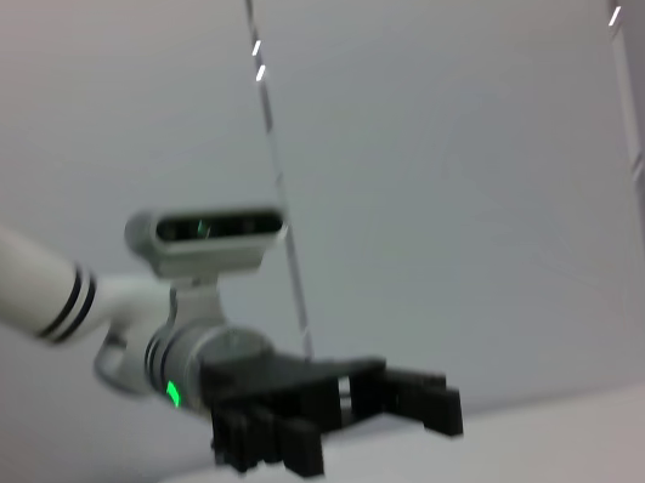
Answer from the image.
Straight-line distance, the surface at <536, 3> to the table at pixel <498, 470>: 49.9 centimeters.
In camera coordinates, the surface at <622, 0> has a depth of 81.9 centimeters.
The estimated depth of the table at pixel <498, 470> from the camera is 65.9 centimeters.
